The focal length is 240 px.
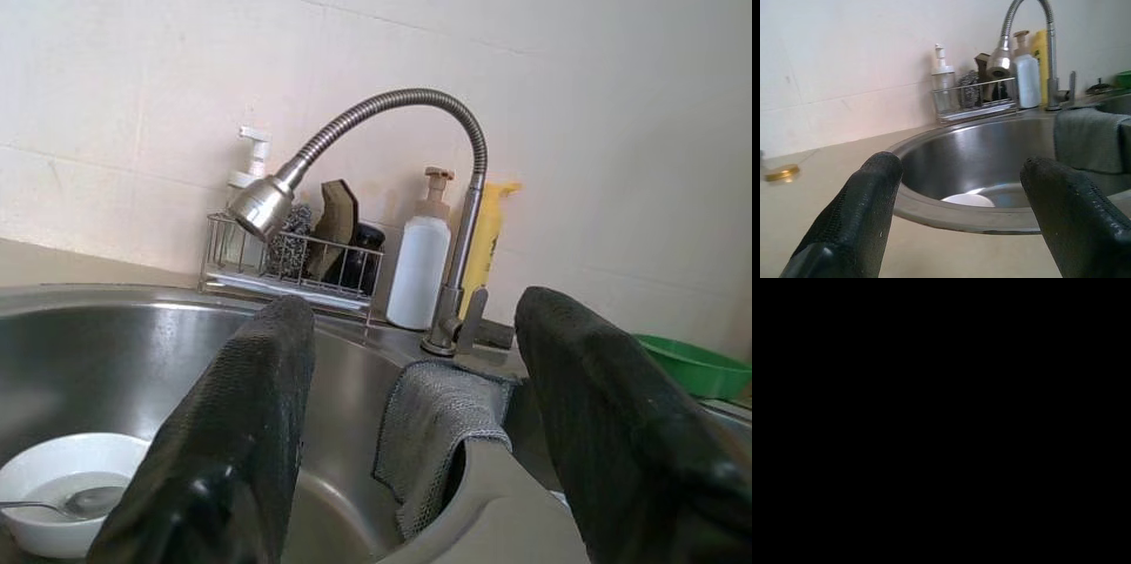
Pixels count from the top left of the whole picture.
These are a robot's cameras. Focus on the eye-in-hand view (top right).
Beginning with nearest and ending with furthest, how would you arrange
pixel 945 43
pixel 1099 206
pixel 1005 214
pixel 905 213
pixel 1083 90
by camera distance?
pixel 1099 206
pixel 1005 214
pixel 905 213
pixel 945 43
pixel 1083 90

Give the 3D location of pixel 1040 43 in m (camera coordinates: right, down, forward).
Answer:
(0.241, -0.245, 0.602)

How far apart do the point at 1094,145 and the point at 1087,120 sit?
4.8 cm

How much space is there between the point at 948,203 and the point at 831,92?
475 mm

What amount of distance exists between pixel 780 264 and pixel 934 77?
0.47 metres

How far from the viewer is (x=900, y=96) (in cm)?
59.1

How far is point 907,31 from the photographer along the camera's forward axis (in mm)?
565

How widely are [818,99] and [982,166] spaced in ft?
1.34

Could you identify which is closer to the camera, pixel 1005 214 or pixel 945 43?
pixel 1005 214

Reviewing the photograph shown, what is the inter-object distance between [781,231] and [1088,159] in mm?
481

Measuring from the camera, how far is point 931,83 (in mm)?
599

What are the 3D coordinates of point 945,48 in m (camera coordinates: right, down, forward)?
(-0.002, -0.227, 0.591)

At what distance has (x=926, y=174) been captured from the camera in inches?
17.81

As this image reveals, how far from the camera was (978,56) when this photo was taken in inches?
21.96

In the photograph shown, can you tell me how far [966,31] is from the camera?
0.59m

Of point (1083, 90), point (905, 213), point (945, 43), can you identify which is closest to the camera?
point (905, 213)

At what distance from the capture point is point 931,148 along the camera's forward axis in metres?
0.48

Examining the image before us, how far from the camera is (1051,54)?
1.728 ft

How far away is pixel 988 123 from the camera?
543 millimetres

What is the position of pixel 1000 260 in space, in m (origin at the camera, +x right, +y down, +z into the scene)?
(0.028, 0.063, 0.121)

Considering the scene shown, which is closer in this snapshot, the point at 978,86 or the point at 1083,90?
the point at 978,86

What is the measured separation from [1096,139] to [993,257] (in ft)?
1.28
